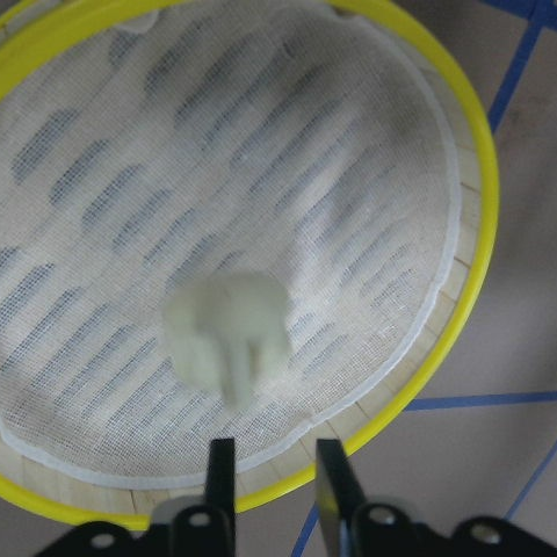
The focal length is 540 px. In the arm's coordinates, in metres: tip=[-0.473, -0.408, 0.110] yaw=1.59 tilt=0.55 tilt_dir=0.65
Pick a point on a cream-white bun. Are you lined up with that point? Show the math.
Cream-white bun: pixel (230, 332)
Spot straight below the gripper: (204, 336)
Error right in the picture ≈ 0.011 m
Error up in the picture ≈ 0.001 m
Picture right, in the arm's axes = (cos(yaw), sin(yaw)) = (cos(1.59), sin(1.59)) = (-0.019, 1.000)
Picture up, in the arm's axes = (-sin(yaw), cos(yaw)) = (-1.000, -0.019)
Move = error right * picture right + error up * picture up = 0.011 * (-0.019, 1.000) + 0.001 * (-1.000, -0.019) = (-0.001, 0.011) m
New position = tip + move = (-0.473, -0.408) + (-0.001, 0.011) = (-0.474, -0.397) m
Distance to move = sqrt((-0.001)^2 + 0.011^2) = 0.011 m
Lined up (within 0.02 m)? 0.011 < 0.02, so yes
